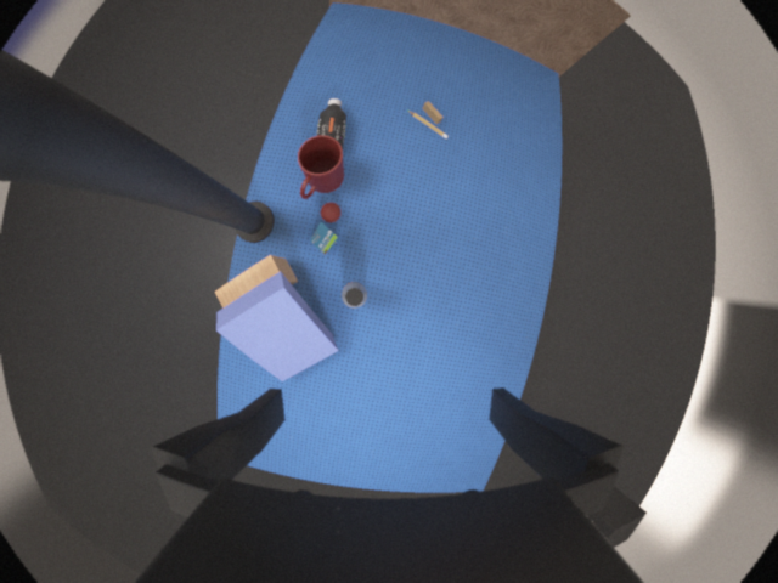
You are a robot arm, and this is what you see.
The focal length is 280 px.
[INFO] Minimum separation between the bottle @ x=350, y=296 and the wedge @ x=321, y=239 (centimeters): 7.8
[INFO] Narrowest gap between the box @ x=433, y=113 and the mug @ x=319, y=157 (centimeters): 24.9
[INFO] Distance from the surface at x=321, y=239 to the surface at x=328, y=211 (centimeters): 6.0
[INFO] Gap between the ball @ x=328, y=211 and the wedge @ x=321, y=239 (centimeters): 0.8
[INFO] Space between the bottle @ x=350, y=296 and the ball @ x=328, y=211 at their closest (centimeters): 12.8
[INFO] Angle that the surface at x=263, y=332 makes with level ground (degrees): 40
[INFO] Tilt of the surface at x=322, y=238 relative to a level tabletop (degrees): 47
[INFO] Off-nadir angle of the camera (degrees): 8
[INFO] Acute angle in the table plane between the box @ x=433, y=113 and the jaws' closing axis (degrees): 53
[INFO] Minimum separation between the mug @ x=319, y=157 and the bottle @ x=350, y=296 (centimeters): 18.8
